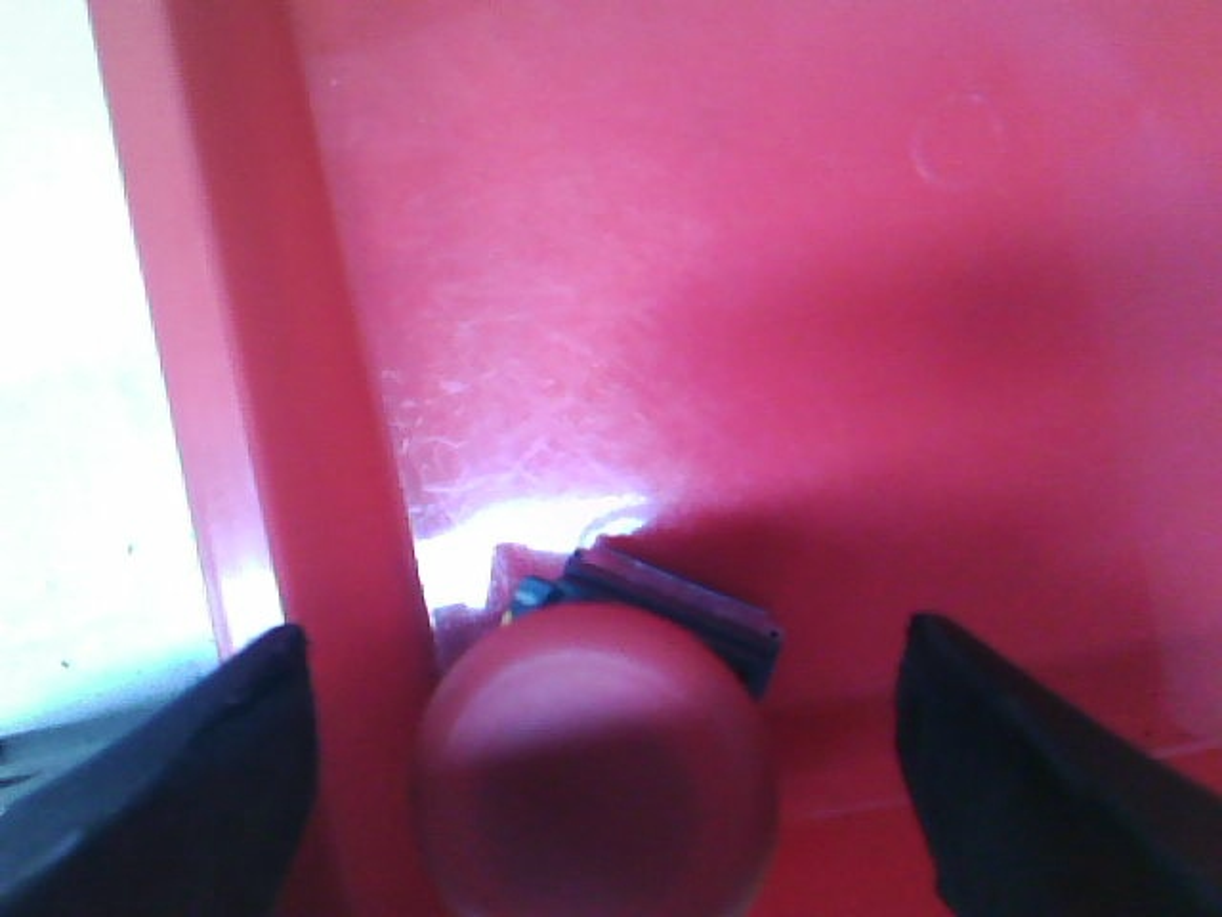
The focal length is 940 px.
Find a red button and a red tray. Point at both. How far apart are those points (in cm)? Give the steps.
Red button: pixel (598, 755), depth ≈ 9.7 cm
Red tray: pixel (802, 289), depth ≈ 17.4 cm
Difference in the image plane ≈ 7.1 cm
Depth difference = 17.4 − 9.7 = 7.7 cm
Total distance = √(difference in the image plane² + depth difference²) = √(7.1² + 7.7²) = 10.5 cm
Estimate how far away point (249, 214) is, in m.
0.165
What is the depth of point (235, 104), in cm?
16.8
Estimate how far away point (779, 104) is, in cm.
17.5
